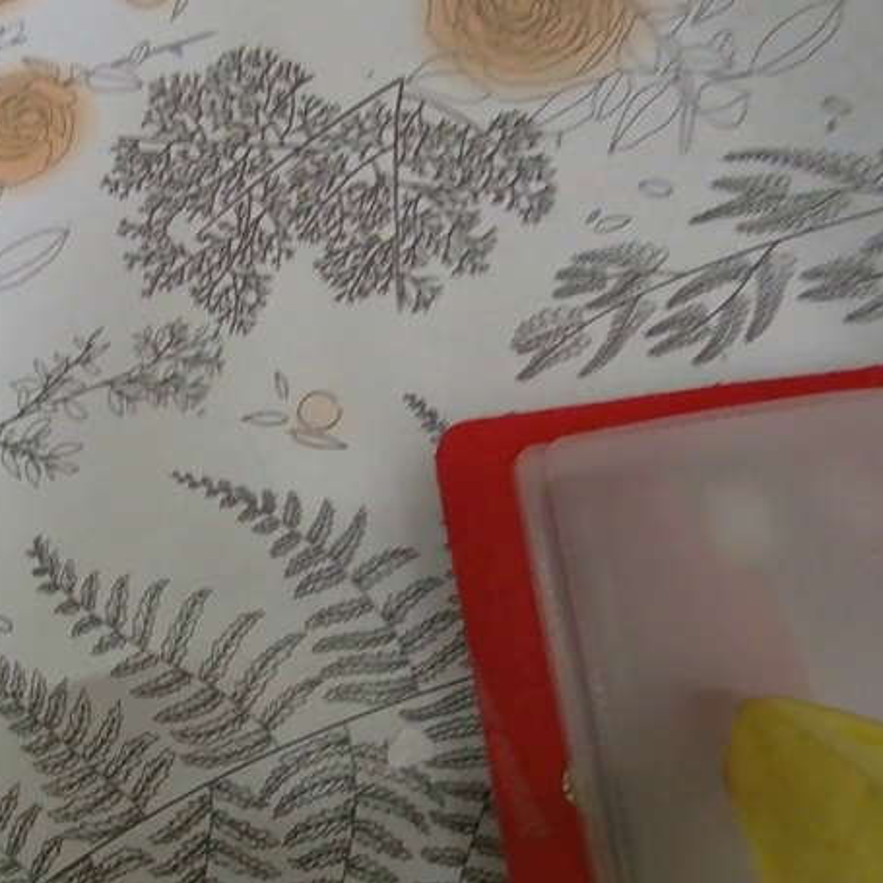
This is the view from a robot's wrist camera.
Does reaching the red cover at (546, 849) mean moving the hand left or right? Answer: right
